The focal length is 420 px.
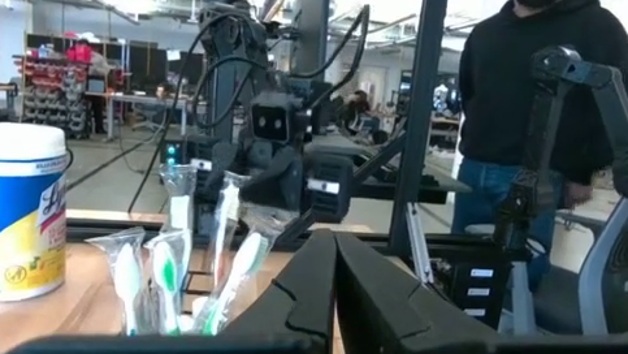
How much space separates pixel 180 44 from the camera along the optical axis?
4.575 metres

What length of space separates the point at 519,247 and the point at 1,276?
841 mm

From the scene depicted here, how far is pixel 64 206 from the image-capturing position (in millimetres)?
522

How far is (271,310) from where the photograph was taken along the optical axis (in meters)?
0.066

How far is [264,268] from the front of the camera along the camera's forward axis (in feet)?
2.146

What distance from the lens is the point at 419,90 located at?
70.6 centimetres

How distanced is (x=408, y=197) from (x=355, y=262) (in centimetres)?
67.5

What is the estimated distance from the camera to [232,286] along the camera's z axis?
0.264 m

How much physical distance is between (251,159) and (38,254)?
29.5 centimetres

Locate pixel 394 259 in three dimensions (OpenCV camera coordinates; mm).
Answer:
(141, 146, 751)

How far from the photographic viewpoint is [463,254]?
808 mm

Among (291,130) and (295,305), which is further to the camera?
(291,130)

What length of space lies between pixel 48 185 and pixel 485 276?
0.752 metres

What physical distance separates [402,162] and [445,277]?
0.248 m

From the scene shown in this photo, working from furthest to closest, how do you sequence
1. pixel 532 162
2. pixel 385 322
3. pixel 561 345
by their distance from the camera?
1. pixel 532 162
2. pixel 385 322
3. pixel 561 345

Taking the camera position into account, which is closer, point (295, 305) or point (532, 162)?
point (295, 305)

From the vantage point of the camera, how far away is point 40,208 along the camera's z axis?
48.1cm

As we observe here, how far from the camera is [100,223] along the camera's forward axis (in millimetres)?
708

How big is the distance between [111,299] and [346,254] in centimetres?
50.9

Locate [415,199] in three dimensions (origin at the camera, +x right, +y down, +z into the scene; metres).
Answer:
(0.176, 0.040, 0.746)

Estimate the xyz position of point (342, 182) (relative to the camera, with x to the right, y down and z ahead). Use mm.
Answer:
(28, 6, 424)

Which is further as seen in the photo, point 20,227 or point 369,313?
point 20,227

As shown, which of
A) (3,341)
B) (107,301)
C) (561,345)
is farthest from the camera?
(107,301)
